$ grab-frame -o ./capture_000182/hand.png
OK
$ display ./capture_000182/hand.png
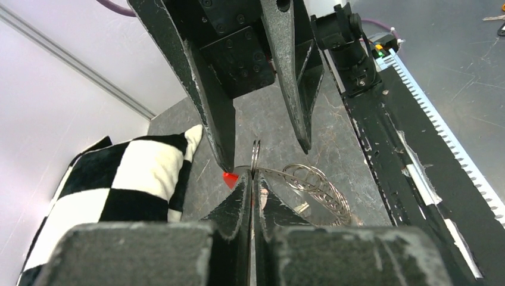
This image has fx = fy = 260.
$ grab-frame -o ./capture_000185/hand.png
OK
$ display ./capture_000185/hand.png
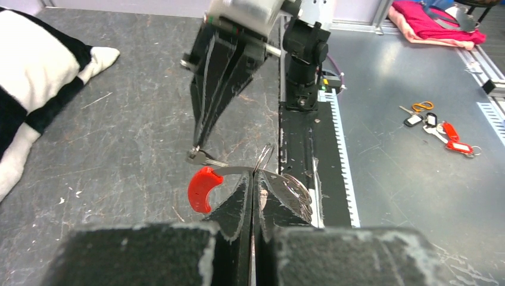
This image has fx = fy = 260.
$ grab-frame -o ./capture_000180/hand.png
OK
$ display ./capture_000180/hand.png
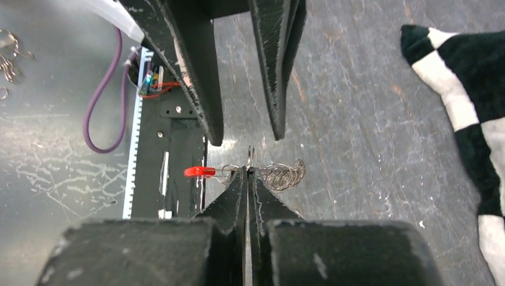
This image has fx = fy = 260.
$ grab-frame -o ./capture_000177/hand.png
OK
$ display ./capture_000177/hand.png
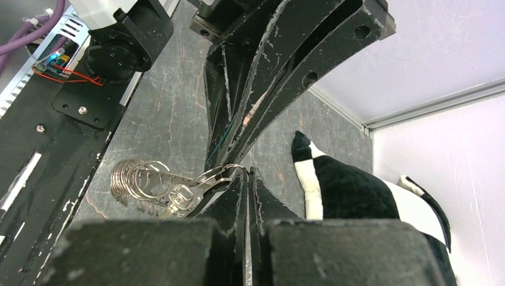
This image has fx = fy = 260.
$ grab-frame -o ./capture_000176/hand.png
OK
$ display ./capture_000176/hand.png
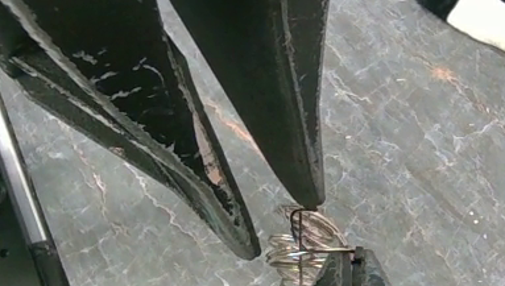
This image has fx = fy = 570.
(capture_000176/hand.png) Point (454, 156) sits 446 mm from the camera.
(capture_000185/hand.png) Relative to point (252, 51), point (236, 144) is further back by 261 mm.
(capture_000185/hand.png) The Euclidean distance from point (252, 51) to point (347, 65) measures 506 mm.
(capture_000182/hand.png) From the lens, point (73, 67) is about 859 mm away.
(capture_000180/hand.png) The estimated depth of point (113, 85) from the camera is 459 mm.
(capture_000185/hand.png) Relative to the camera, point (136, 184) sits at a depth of 435 mm.
